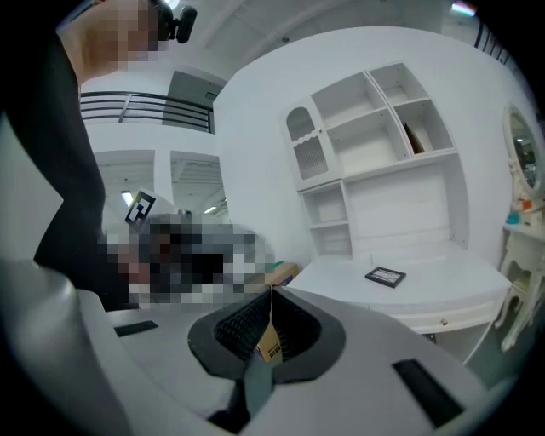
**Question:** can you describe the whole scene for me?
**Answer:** a gripper is in the foreground, facing a white desk with open shelves and a small cabinet above it. a framed item lies on the desktop, and an oval mirror stands over another white table on the right. on the left there's someone in dark clothing, with a black railing higher up behind.

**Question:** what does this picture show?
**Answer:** it's a wide-angle view from a gripper of a bright indoor space with a white desk and shelving unit, a mirror on the right and a person in dark clothing on the left.

**Question:** distance from the shelf at (x=375, y=140) to the spot at (x=312, y=301) (centimeters)?
**Answer:** 110.5 cm

**Question:** Can you tell me whether the spot at (x=285, y=202) or the spot at (x=385, y=178) is closer to the camera?
**Answer:** the spot at (x=385, y=178)

**Question:** Checking: how far is the spot at (x=210, y=151) from my camera right now (centimeters)?
**Answer:** 187.6 cm

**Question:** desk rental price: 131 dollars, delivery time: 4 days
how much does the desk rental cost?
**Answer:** the desk rental costs 131 dollars.

**Question:** Is the spot at (x=312, y=301) set back farther from the camera than the spot at (x=335, y=129)?
**Answer:** no

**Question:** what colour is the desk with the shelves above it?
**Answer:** the desk is white.

